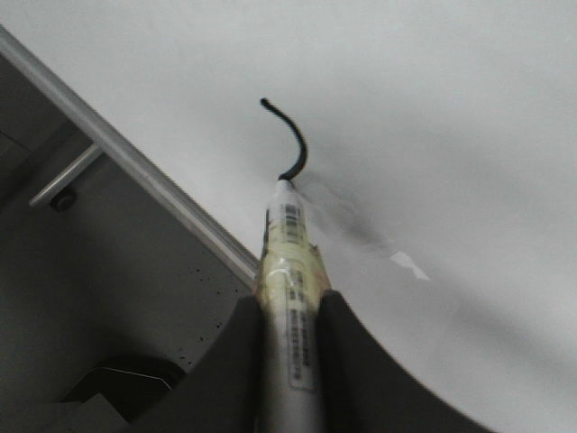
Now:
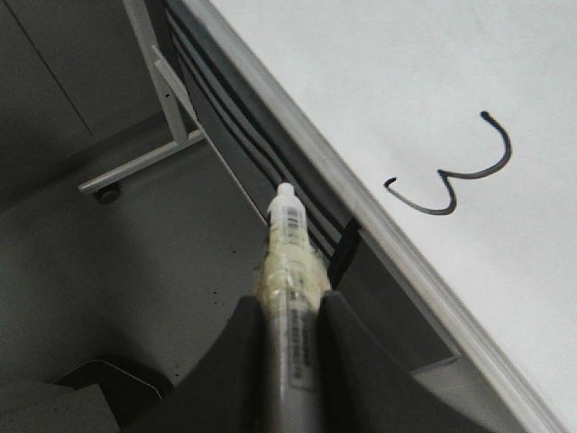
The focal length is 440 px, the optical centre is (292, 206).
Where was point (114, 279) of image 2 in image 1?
[96, 283]
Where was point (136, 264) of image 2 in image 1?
[113, 263]
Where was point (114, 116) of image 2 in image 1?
[37, 121]
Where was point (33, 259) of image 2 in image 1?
[12, 284]
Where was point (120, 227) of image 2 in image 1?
[87, 230]
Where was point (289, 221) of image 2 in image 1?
moved
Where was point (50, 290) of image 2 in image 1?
[37, 310]
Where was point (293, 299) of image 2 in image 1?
moved
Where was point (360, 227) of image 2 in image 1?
hidden
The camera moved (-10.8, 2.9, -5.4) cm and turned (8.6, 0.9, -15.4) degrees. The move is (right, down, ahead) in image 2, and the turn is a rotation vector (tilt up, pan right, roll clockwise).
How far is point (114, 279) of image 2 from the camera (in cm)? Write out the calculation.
Same point in image 1: (96, 283)
Lens distortion: small
Corrected for the turn = (96, 283) rotated by (-8.6, -0.9, 15.4) degrees = (59, 295)
Disparity in x = 59 - 114 = -55 px
Pixels from centre = 59 - 292 = -233 px
Depth = (focal length * move right - pixels from centre * move ahead) / disparity = (440 * (-10.8) - (-233) * (-5.4)) / (-55) = (-4752 - 1258.2) / (-55) = -6010.2 / (-55) = 109.3 cm
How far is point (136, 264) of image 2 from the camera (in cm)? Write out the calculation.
Same point in image 1: (113, 263)
Lens distortion: small
Corrected for the turn = (113, 263) rotated by (-8.6, -0.9, 15.4) degrees = (83, 279)
Disparity in x = 83 - 136 = -53 px
Pixels from centre = 83 - 292 = -209 px
Depth = (focal length * move right - pixels from centre * move ahead) / disparity = (440 * (-10.8) - (-209) * (-5.4)) / (-53) = (-4752 - 1128.6) / (-53) = -5880.6 / (-53) = 111.0 cm
